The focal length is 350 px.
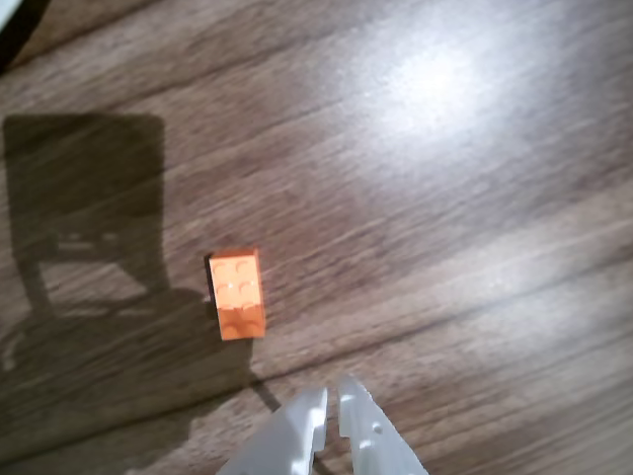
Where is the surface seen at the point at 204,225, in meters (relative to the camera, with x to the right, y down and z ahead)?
(-0.044, -0.005, 0.134)

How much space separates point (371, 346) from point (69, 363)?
0.13 m

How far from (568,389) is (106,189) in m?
0.23

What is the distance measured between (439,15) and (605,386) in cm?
18.8

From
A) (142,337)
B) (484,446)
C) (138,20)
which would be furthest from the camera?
(484,446)

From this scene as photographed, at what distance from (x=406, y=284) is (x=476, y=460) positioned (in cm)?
10.7

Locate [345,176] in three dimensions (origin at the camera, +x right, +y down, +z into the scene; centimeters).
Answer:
(1.1, -2.3, 13.8)

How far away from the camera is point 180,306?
0.14 m

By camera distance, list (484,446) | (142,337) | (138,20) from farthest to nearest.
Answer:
1. (484,446)
2. (142,337)
3. (138,20)

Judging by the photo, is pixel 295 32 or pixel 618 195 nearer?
pixel 295 32

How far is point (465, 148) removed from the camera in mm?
143

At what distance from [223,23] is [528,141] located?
0.395ft

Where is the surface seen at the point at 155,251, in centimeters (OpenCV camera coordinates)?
(-6.3, 0.5, 13.4)

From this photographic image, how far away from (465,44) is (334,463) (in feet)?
0.62

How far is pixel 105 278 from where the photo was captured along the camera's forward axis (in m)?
0.13

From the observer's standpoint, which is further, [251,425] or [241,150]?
[251,425]

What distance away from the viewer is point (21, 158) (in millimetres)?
119

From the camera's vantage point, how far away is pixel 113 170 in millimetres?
125

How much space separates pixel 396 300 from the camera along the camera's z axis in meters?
0.15

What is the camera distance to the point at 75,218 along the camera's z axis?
0.13 metres

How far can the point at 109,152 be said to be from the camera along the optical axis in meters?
0.12

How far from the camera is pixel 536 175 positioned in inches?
5.88

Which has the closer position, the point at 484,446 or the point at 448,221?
the point at 448,221
